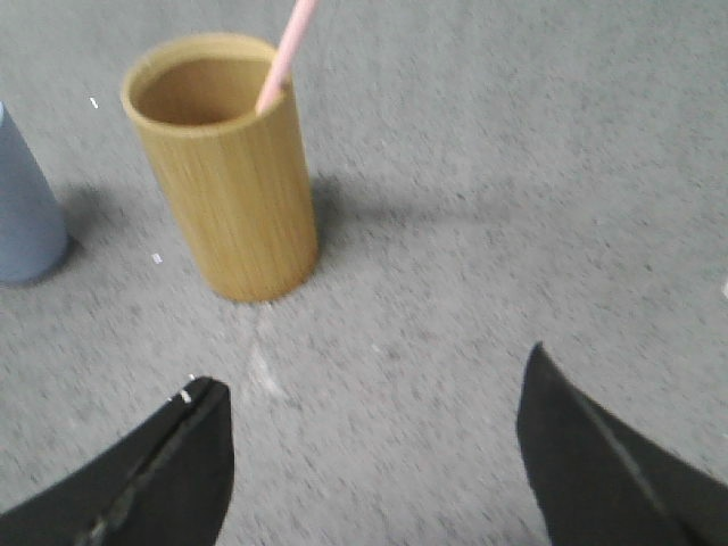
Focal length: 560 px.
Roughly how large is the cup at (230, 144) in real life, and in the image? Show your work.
Real size ≈ 15.3 cm
Opposite edges: (181, 38), (296, 286)
Apparent size = √((296 − 181)² + (286 − 38)²) = 273 px
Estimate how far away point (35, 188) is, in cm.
34.0
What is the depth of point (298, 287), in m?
0.36
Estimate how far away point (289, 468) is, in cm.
28.6
